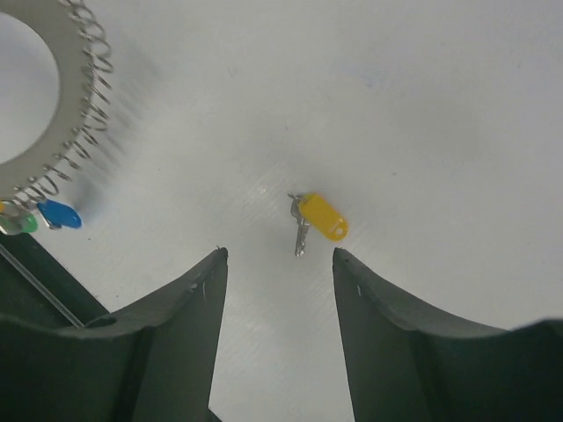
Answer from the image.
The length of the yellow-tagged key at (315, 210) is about 4.8 cm.
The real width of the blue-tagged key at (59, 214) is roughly 2.0 cm.
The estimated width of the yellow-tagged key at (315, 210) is 2.1 cm.
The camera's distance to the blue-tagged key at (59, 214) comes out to 27.9 cm.
